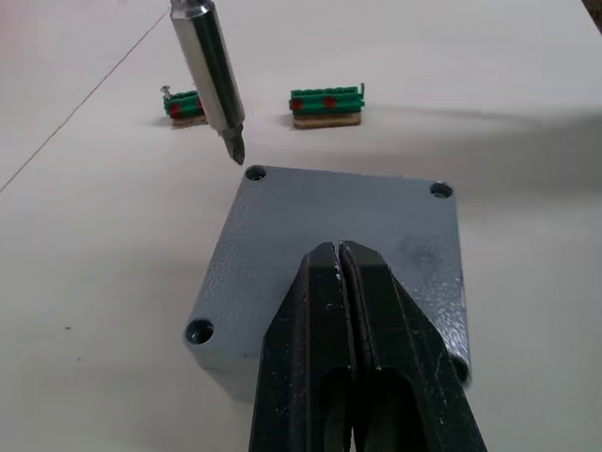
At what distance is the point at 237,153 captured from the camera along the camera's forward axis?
0.142 m

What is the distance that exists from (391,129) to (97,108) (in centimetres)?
21.7

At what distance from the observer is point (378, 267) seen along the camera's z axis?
0.084 m

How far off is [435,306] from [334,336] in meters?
0.047

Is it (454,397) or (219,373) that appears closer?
(454,397)

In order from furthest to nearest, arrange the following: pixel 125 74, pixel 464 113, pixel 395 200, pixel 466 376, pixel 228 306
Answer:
pixel 125 74 → pixel 464 113 → pixel 395 200 → pixel 228 306 → pixel 466 376

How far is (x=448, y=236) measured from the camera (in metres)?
0.113

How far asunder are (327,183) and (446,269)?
0.049m

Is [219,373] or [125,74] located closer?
[219,373]

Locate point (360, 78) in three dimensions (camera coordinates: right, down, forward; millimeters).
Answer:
(44, -110, 278)

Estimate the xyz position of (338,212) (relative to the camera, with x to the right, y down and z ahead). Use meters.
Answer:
(0.012, -0.004, 0.122)

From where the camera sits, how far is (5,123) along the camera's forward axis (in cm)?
27.2

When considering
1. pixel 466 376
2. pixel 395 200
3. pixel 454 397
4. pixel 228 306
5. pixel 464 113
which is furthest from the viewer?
pixel 464 113

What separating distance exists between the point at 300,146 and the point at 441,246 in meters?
0.142

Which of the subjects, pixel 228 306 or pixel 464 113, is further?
pixel 464 113

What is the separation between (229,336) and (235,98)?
75 mm

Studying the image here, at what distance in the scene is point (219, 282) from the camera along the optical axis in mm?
107

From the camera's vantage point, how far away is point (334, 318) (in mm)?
65

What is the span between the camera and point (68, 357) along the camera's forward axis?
159 millimetres

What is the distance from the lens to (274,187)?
13.0cm

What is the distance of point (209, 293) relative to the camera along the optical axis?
10.5 cm

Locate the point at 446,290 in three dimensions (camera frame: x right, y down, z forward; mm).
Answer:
(40, 18, 101)
